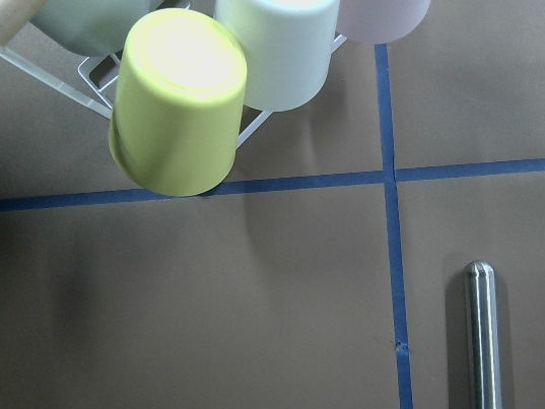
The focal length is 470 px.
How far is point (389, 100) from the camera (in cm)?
36.9
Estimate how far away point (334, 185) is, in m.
0.37
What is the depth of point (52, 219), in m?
0.38
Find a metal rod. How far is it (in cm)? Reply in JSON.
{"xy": [479, 273], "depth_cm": 34.9}
